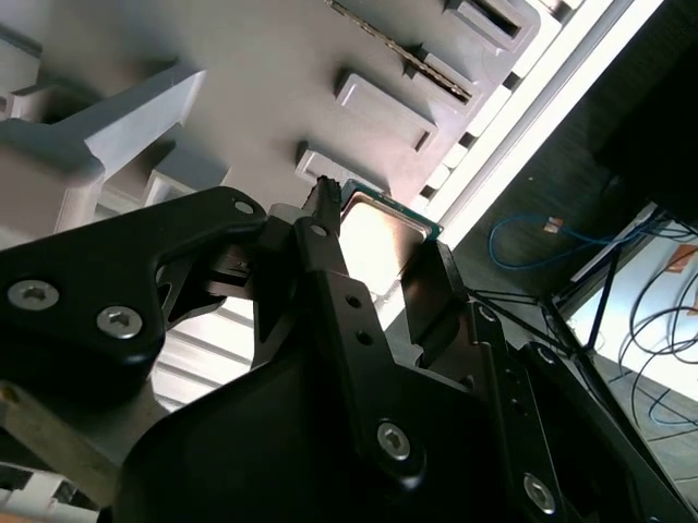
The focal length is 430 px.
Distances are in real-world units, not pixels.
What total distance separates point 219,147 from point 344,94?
0.265 ft

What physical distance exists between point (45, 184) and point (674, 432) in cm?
239.1

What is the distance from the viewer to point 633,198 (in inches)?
48.09

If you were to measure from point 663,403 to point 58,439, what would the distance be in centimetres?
217.2

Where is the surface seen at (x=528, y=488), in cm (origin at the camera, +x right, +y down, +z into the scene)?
(2.9, 3.7, 6.9)

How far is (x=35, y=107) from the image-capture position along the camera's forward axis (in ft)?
0.70

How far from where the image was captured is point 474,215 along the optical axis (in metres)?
0.29

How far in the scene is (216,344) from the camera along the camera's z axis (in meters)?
0.35

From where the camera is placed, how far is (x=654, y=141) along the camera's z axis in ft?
3.29

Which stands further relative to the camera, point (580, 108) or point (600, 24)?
point (580, 108)

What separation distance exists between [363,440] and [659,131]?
48.66 inches

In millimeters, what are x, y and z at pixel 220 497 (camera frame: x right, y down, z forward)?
(-16, 30, 54)

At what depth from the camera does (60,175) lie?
0.12 m

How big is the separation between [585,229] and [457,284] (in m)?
1.34

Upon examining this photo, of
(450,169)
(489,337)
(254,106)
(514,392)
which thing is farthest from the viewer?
(450,169)

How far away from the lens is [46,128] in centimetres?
12.4

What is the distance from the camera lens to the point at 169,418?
0.06 m

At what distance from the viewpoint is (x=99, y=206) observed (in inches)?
11.12

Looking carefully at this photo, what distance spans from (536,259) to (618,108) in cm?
47.8

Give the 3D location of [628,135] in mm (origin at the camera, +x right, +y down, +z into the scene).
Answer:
(710, -310, 1080)

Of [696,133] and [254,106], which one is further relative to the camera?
[696,133]

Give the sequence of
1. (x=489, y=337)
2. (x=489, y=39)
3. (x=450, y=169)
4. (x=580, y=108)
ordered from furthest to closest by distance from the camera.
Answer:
(x=580, y=108)
(x=450, y=169)
(x=489, y=39)
(x=489, y=337)

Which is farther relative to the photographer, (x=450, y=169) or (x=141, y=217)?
(x=450, y=169)
